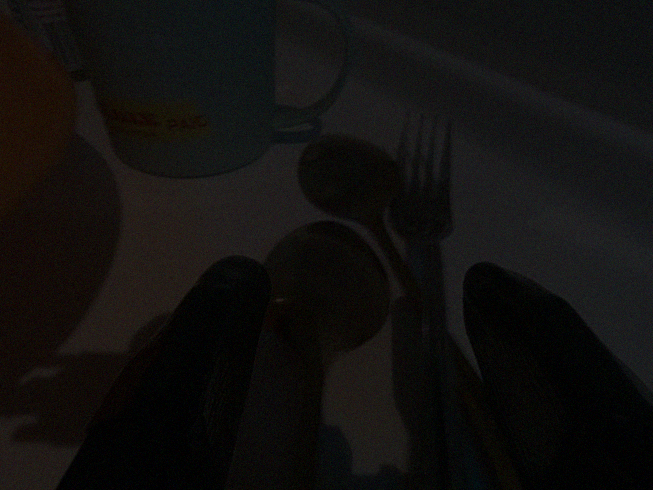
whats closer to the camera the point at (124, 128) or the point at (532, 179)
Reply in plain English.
That's the point at (124, 128).

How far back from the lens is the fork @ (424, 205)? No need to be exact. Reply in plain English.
Roughly 169 millimeters.

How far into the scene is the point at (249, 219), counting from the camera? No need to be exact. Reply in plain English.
The point at (249, 219) sits about 161 millimeters away.

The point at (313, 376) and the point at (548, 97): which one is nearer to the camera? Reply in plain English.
The point at (313, 376) sits closer.

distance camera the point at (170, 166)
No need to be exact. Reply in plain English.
About 168 millimeters.

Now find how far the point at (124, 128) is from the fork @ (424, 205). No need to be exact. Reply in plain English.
~123 millimeters

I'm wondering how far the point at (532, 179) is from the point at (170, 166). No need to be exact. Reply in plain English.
That's roughly 158 millimeters.

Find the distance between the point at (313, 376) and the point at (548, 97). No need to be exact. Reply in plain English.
About 159 millimeters apart.

